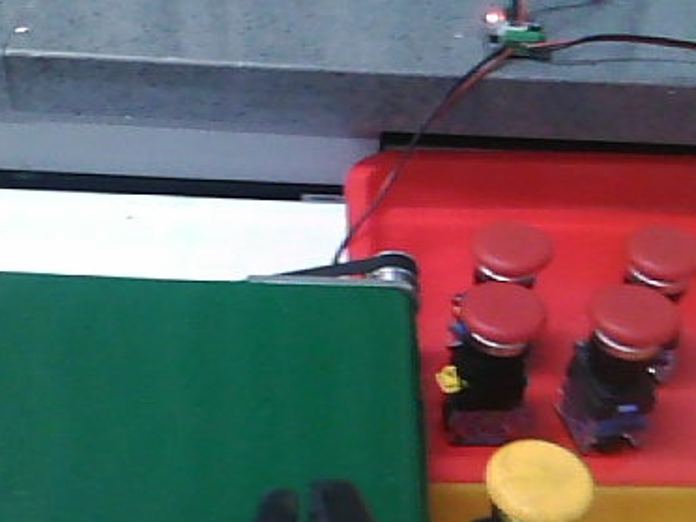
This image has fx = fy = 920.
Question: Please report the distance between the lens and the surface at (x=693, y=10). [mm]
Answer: Around 612 mm.

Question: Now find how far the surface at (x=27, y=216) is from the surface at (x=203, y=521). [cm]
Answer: My estimate is 30.8 cm.

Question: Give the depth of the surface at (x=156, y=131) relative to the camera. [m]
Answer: Around 0.571 m.

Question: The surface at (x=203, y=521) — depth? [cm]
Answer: Estimated at 31.9 cm.

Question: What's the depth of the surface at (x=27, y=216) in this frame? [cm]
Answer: That's 56.2 cm.

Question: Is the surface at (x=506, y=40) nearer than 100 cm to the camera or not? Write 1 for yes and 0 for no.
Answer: 1

